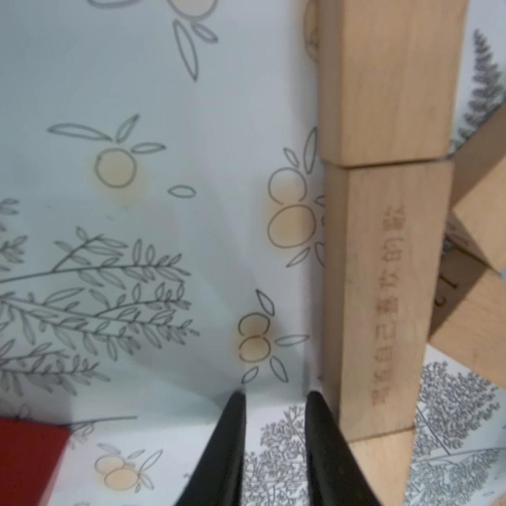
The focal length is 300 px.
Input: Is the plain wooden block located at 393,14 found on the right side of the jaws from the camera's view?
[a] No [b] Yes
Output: b
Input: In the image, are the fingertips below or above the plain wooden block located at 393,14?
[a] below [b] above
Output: a
